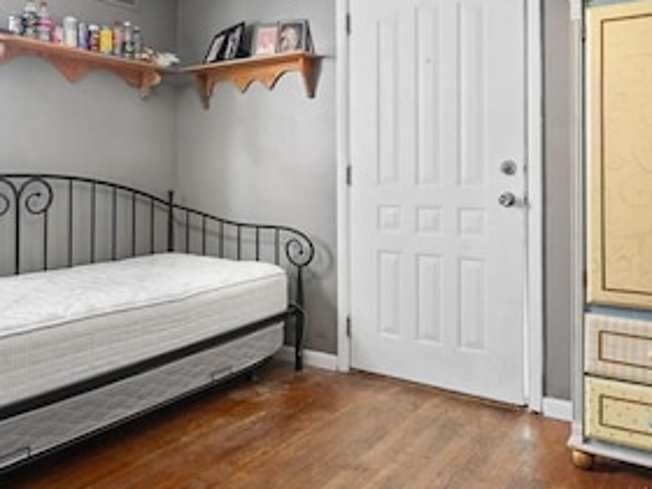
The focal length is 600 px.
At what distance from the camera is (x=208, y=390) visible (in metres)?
3.07

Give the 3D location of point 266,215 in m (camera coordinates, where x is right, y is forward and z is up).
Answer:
(-0.37, 3.70, 0.20)

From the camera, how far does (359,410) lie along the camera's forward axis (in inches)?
114

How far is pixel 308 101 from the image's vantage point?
344 cm

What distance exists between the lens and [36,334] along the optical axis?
6.92ft

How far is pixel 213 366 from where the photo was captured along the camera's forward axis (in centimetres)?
291

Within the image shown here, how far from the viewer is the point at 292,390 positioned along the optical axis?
3.17 metres

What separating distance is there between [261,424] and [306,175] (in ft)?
4.71

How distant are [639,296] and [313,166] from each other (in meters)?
1.90

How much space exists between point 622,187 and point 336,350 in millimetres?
1871

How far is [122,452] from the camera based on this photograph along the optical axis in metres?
2.47

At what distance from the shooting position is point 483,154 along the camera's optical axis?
9.42 ft

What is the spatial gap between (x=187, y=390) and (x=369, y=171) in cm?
144

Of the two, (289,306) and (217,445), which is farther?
(289,306)

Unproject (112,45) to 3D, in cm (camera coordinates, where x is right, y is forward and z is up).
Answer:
(-124, 338, 117)

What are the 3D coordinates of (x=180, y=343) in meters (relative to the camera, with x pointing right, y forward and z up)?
(-0.64, 2.69, -0.42)

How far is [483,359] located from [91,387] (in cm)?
177

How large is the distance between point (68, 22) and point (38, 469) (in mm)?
2216

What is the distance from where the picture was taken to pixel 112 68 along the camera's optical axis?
353 centimetres

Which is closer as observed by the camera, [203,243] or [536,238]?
[536,238]

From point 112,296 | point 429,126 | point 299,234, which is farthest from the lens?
point 299,234

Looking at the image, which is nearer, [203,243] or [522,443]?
[522,443]

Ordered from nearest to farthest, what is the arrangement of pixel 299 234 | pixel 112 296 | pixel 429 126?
pixel 112 296 < pixel 429 126 < pixel 299 234
